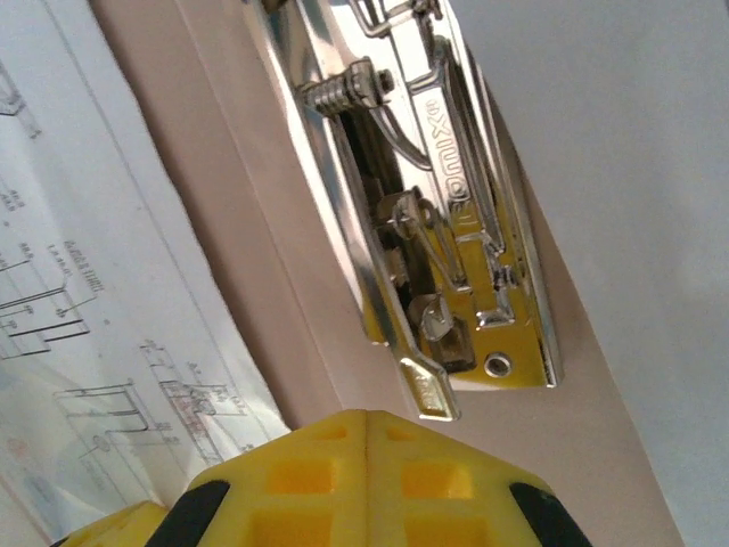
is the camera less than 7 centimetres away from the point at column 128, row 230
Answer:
No.
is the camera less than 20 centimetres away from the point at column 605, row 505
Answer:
Yes.
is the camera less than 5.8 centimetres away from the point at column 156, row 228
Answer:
No.
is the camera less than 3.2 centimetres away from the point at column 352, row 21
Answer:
No.
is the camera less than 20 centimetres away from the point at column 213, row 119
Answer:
Yes.
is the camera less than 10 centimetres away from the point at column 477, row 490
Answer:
Yes.
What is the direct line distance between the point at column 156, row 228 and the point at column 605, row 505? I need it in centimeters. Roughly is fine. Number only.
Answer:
13
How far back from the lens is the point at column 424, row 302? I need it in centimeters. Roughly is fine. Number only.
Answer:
9
